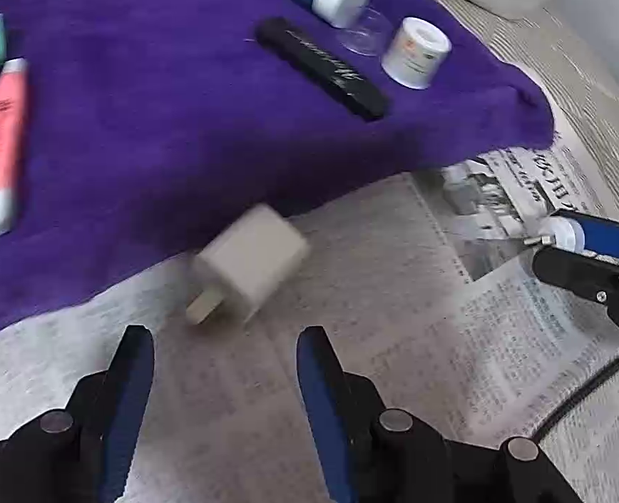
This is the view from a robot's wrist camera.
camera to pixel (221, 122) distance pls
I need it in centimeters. approx. 18.2 centimeters
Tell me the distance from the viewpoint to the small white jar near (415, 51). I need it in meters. approx. 0.215 meters
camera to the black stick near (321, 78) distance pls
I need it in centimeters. approx. 20.5 centimeters
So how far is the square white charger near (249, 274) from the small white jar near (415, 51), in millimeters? approx. 160 millimeters
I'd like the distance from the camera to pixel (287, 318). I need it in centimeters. approx. 15.9 centimeters
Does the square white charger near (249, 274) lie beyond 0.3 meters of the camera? no
